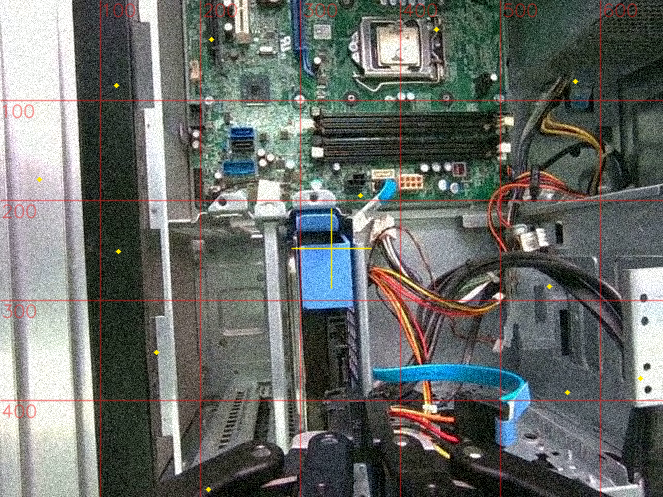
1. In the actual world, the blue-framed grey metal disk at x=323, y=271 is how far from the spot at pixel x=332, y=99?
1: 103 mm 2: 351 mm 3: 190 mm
3
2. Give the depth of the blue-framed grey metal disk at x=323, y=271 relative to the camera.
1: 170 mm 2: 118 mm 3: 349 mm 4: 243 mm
1
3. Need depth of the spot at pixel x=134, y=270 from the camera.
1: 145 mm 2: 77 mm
1
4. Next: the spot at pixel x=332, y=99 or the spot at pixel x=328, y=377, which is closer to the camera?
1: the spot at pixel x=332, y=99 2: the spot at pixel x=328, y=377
2
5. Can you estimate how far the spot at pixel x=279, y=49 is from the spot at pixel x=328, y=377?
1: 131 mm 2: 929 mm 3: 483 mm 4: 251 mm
4
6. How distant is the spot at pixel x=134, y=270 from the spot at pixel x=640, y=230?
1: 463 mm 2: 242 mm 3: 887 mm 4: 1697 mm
2
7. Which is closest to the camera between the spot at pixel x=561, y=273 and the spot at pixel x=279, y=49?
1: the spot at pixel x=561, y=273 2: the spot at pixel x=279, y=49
1
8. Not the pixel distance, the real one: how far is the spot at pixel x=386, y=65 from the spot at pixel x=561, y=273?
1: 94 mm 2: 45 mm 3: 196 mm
3
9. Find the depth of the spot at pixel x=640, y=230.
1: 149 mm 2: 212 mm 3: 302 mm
2
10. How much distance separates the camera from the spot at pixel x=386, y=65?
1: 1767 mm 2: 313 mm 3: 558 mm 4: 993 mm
2
